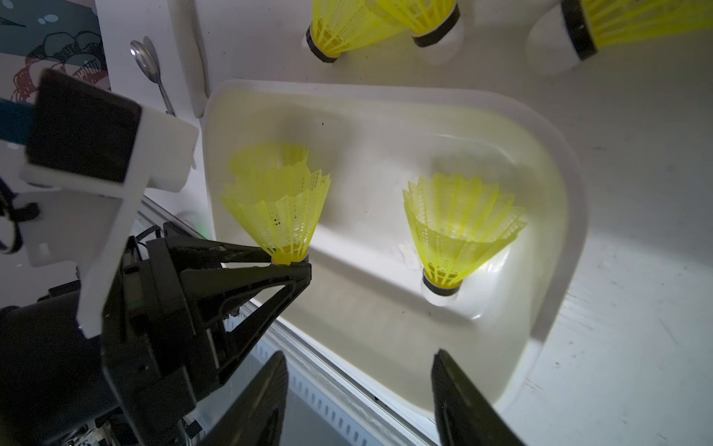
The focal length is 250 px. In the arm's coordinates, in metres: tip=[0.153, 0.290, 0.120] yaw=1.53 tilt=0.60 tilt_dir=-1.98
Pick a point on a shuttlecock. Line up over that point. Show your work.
Shuttlecock: at (456, 245)
Going straight down, the gripper lands at: (426, 274)
Offset right in the image ≈ 0.018 m
Offset up in the image ≈ 0.024 m
Image right, in the arm's axes = (cos(yaw), sin(yaw)) = (cos(1.53), sin(1.53)) = (0.041, 0.999)
Image up, in the arm's axes = (-sin(yaw), cos(yaw)) = (-0.999, 0.041)
Move = offset right × image right + offset up × image up = 0.018 × (0.041, 0.999) + 0.024 × (-0.999, 0.041) = (-0.023, 0.019) m
Target = tip + move = (0.153, 0.290) + (-0.023, 0.019) = (0.130, 0.309) m
Length of the move = √((-0.023)² + 0.019²) = 0.030 m
Lined up already (within 0.02 m)? 0.030 ≥ 0.02, so no
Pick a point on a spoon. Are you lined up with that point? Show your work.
Spoon: at (145, 59)
Going straight down, the gripper lands at: (426, 274)
Offset right in the image ≈ -0.384 m
Offset up in the image ≈ 0.179 m
Image right, in the arm's axes = (cos(yaw), sin(yaw)) = (cos(1.53), sin(1.53)) = (0.041, 0.999)
Image up, in the arm's axes = (-sin(yaw), cos(yaw)) = (-0.999, 0.041)
Move = offset right × image right + offset up × image up = -0.384 × (0.041, 0.999) + 0.179 × (-0.999, 0.041) = (-0.195, -0.376) m
Target = tip + move = (0.153, 0.290) + (-0.195, -0.376) = (-0.042, -0.086) m
Length of the move = √((-0.195)² + (-0.376)²) = 0.424 m
Lined up (within 0.02 m)? 0.424 ≥ 0.02, so no
